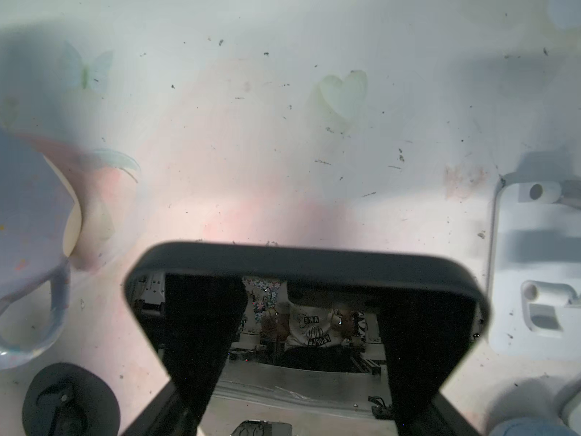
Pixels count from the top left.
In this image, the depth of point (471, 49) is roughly 17.2 centimeters.
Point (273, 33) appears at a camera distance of 18.1 centimeters.
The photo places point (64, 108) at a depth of 19.3 centimeters.
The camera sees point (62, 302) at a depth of 16.5 centimeters.
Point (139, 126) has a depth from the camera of 18.9 centimeters.
